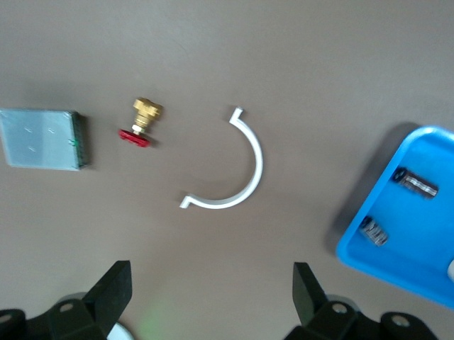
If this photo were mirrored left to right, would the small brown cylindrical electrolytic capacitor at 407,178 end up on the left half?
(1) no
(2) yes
2
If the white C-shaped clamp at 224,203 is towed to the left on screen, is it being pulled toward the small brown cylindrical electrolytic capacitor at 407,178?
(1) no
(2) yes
1
